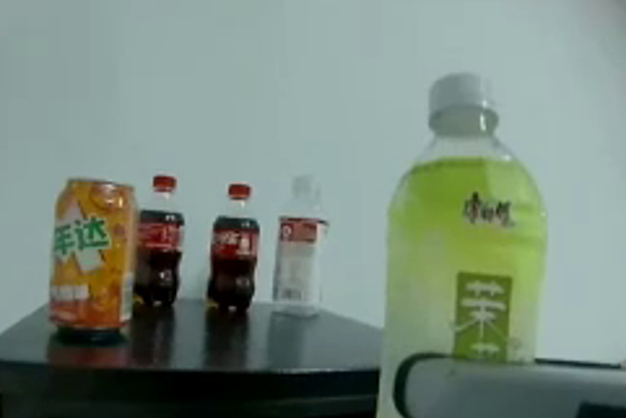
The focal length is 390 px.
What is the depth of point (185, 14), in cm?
58.9
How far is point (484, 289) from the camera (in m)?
0.123
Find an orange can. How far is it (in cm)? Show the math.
Position in the image: (92, 271)
Edges: (52, 256), (132, 261)
Size in the image = √((132 - 52)² + (261 - 256)²) = 80 px
Real size ≈ 5.9 cm
Distance from the camera = focal length × real size / size in the image = 390 × 5.9 / 80 = 28.8 cm
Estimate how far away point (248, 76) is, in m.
0.630
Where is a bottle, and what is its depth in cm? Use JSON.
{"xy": [468, 211], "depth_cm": 12.8}
